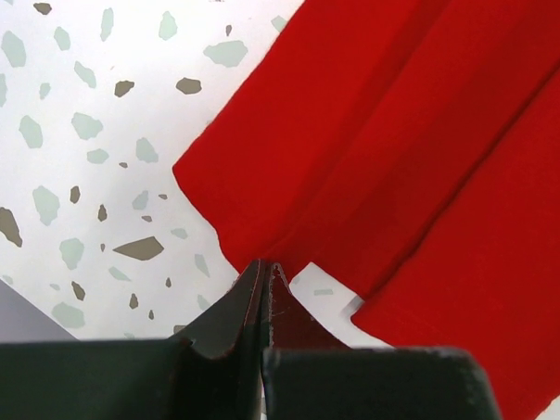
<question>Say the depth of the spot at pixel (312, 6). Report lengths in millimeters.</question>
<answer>The depth is 168 millimeters.</answer>
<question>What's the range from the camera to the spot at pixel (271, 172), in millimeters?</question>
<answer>It's roughly 190 millimeters from the lens.</answer>
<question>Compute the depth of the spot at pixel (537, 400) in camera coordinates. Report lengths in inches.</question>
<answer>It's 7.3 inches away.</answer>
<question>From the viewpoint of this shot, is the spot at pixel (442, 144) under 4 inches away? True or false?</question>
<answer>false</answer>
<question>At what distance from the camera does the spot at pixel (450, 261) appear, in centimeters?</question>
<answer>18.1 centimeters.</answer>
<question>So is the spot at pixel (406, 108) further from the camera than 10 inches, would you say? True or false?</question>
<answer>false</answer>
